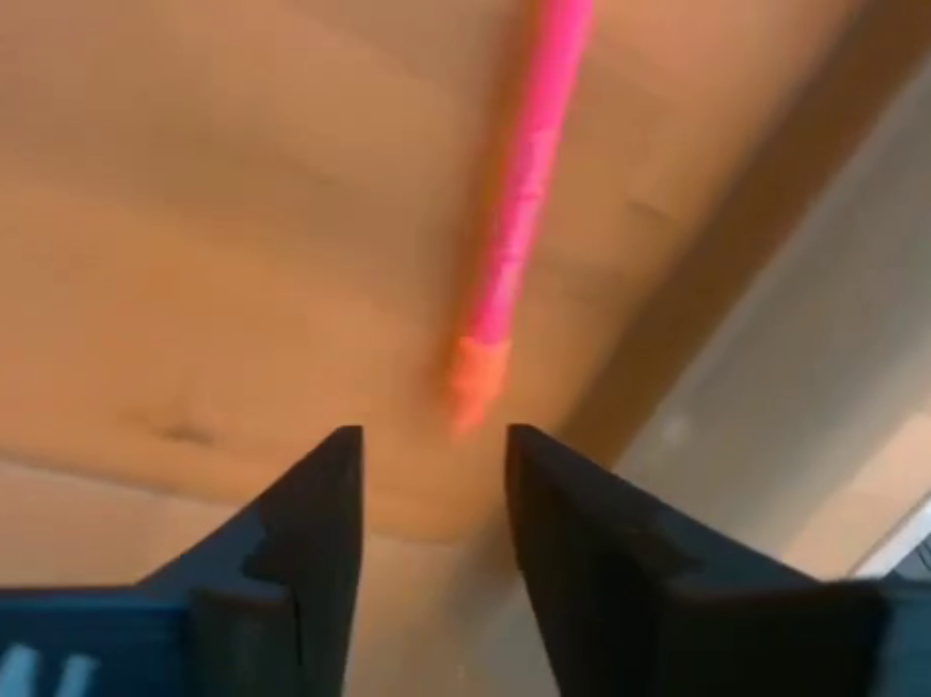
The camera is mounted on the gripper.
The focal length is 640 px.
The forward offset of the pink pencil from the gripper's fingertips along the gripper's axis is 37 mm.
In the left-right direction, the pink pencil is displaced from the claw by 11 mm to the right.
